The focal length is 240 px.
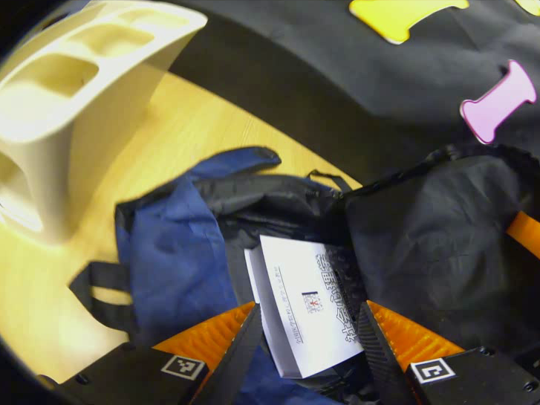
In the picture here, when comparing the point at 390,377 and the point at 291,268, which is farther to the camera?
the point at 291,268

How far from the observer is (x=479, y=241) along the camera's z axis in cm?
13.4

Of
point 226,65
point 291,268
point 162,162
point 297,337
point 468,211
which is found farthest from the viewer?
point 226,65

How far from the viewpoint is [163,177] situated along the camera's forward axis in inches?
10.76

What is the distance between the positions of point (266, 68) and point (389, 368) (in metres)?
0.508

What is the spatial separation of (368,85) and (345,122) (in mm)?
110

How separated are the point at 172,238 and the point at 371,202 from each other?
18.5cm

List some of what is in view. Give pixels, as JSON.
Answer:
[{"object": "bookshelf", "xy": [67, 104]}, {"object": "wooden table", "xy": [30, 290]}, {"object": "white book", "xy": [309, 298]}, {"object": "bag strap", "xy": [97, 298]}]

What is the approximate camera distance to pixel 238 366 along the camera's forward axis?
82 mm

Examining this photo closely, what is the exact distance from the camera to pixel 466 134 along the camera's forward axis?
0.415 metres

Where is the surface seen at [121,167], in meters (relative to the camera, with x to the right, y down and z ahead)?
(-0.182, -0.048, 0.240)

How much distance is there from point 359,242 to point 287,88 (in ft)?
1.269

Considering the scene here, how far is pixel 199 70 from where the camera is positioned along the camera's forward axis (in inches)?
15.84

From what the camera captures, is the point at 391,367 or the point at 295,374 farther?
the point at 295,374

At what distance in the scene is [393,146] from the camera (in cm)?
50.4

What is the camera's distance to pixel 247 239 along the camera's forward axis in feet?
0.826

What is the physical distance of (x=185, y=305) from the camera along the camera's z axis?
170 millimetres

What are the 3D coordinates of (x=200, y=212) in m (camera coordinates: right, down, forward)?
(-0.065, 0.010, 0.212)
